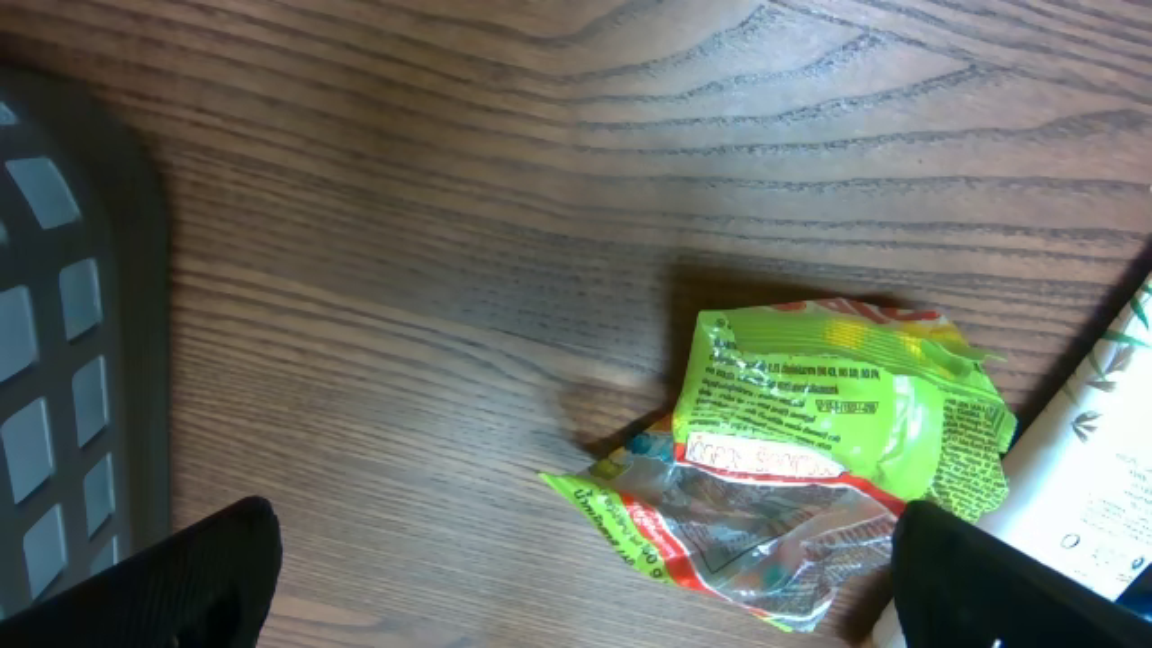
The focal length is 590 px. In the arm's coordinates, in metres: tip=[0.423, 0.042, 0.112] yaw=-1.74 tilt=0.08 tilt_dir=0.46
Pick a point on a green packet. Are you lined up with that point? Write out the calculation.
Green packet: pixel (837, 386)
Where the gripper would land: (594, 291)
Gap right in the picture: about 0.069 m
Gap up in the picture: about -0.008 m
Picture right, in the arm's axes = (cos(yaw), sin(yaw)) = (cos(-1.74), sin(-1.74)) = (-0.168, -0.986)
Picture up, in the arm's axes = (-sin(yaw), cos(yaw)) = (0.986, -0.168)
Move = gap right * picture right + gap up * picture up = 0.069 * (-0.168, -0.986) + (-0.008) * (0.986, -0.168) = (-0.019, -0.067) m
Goal = tip + move = (0.423, 0.042) + (-0.019, -0.067) = (0.404, -0.025) m
Distance to move = sqrt((-0.019)^2 + (-0.067)^2) = 0.070 m
Lined up (within 0.02 m)? 0.070 >= 0.02, so no
